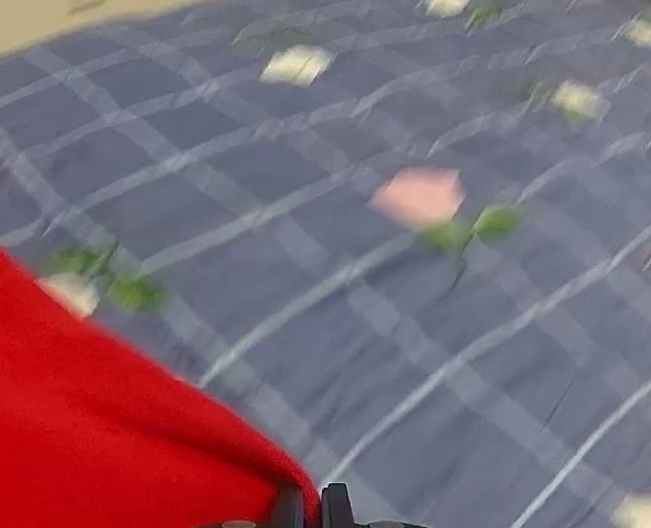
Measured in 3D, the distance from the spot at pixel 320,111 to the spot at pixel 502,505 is 26.9 centimeters.
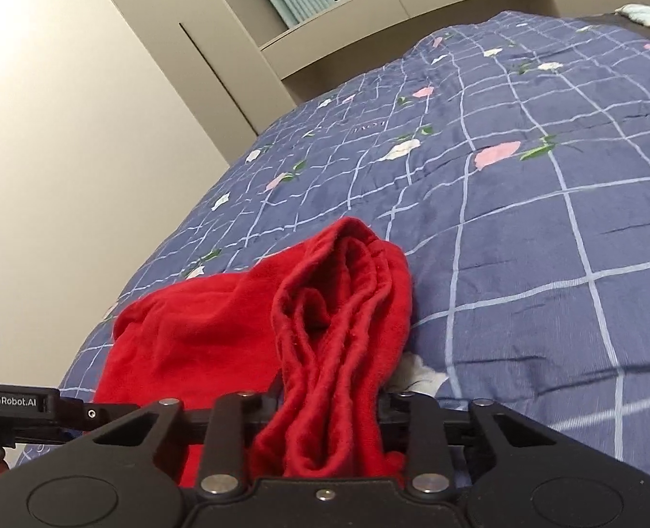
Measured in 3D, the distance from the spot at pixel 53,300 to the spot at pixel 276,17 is 184.5 centimeters.
